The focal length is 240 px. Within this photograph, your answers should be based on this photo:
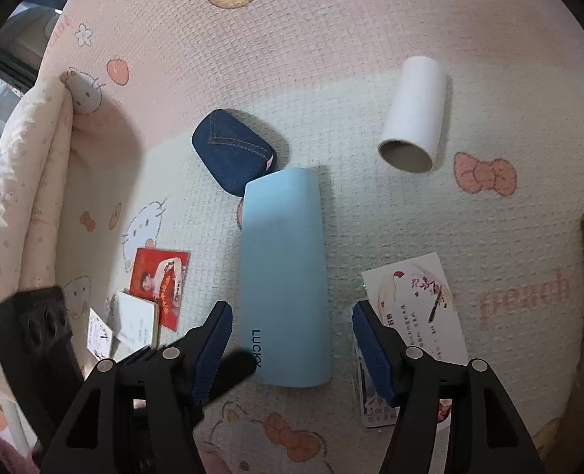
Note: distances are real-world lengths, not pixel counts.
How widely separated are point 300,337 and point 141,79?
441 mm

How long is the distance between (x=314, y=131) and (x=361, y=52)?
11.1 cm

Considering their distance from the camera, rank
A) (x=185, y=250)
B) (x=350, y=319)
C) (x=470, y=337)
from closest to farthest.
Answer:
(x=470, y=337) → (x=350, y=319) → (x=185, y=250)

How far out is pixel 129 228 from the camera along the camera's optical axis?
13.78 inches

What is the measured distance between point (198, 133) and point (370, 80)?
0.193 metres

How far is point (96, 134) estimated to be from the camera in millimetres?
411

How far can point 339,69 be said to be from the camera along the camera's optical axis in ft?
0.690

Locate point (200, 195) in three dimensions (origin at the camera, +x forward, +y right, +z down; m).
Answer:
(0.261, -0.105, -0.048)

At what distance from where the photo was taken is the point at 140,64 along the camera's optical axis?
0.258 meters

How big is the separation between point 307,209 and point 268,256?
0.134 ft

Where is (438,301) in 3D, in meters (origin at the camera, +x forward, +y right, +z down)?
(0.116, 0.083, 0.036)

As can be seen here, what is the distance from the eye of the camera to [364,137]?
0.180 metres

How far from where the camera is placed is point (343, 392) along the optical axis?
12.9 cm

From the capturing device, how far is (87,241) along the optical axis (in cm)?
45.2

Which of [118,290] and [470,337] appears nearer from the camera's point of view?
[470,337]

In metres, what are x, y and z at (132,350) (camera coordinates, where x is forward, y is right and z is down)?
(0.255, -0.222, 0.157)

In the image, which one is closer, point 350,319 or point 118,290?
point 350,319

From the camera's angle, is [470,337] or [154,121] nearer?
[470,337]

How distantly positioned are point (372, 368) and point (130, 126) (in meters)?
0.545

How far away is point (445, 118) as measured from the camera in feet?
0.489

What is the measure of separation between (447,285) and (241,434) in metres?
0.190

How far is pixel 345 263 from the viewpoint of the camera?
15.8 centimetres

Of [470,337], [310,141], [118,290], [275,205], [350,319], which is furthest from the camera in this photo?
[118,290]
